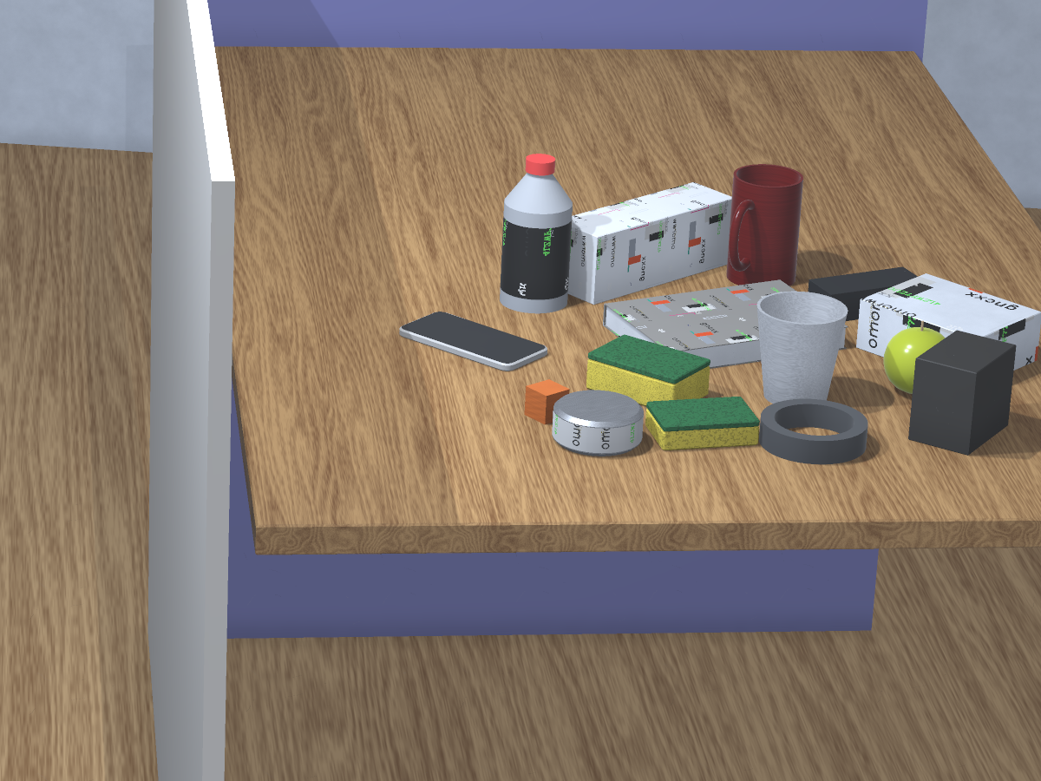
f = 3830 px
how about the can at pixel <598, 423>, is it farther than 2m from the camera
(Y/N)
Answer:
Y
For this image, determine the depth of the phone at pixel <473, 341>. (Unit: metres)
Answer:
3.81m
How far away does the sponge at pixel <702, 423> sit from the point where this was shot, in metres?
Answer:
3.60m
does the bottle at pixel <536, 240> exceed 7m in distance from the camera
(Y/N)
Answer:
N
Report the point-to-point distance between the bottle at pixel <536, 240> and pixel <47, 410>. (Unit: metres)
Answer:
1.94m
